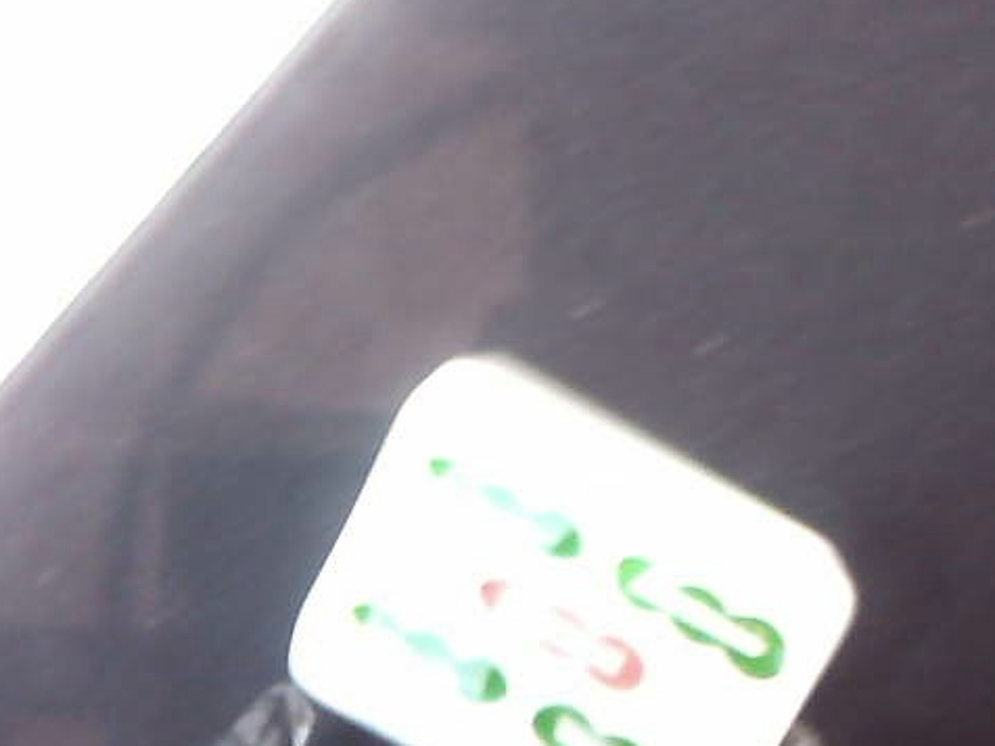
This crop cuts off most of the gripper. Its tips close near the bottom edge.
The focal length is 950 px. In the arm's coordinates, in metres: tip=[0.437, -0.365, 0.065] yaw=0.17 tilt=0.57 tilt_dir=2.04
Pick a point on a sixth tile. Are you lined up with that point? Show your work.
Sixth tile: pixel (571, 602)
Where the gripper would land: (514, 737)
Offset right in the image: about 0.008 m
Offset up in the image: about 0.015 m
Image right, in the arm's axes = (cos(yaw), sin(yaw)) = (cos(0.17), sin(0.17)) = (0.986, 0.169)
Image up, in the arm's axes = (-sin(yaw), cos(yaw)) = (-0.169, 0.986)
Move = offset right * image right + offset up * image up = 0.008 * (0.986, 0.169) + 0.015 * (-0.169, 0.986) = (0.005, 0.016) m
Goal = tip + move = (0.437, -0.365) + (0.005, 0.016) = (0.442, -0.349) m
Distance to move = sqrt(0.005^2 + 0.016^2) = 0.017 m
Lined up (within 0.02 m)? 0.017 < 0.02, so yes
